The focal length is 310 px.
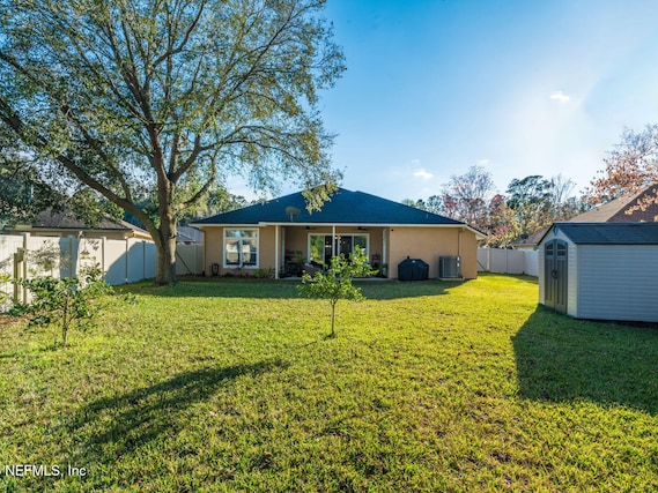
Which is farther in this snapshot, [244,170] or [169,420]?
[244,170]

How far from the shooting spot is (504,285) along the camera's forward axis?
512 inches

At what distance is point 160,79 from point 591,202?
1628cm

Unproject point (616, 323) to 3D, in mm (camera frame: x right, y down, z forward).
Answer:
(6501, 1748, 6938)

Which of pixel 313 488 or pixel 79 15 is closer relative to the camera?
pixel 313 488

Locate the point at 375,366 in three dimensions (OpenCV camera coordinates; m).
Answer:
(0.63, 1.64, 4.18)

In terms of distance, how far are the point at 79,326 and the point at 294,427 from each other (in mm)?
4084

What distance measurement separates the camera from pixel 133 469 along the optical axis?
7.70 feet

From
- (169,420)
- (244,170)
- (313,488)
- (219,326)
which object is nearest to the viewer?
(313,488)

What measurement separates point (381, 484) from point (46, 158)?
13035 millimetres

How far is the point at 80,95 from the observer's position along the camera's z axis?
7821 millimetres

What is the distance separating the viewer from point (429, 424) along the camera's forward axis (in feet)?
9.59

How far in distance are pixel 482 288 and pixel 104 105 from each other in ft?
45.5

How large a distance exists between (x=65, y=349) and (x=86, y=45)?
8325mm

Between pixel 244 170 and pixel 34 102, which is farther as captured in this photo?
pixel 244 170

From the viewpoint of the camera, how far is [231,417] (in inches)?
118

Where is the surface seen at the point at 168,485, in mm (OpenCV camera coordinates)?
(-1143, 1706, 2190)

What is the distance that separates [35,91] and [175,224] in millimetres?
5337

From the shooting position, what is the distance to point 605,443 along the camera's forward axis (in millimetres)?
2675

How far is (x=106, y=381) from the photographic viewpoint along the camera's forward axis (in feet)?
12.1

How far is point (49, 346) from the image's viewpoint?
4735 mm

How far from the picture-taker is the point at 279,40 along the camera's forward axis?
10156mm

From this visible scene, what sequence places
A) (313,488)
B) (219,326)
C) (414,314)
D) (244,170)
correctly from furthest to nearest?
1. (244,170)
2. (414,314)
3. (219,326)
4. (313,488)
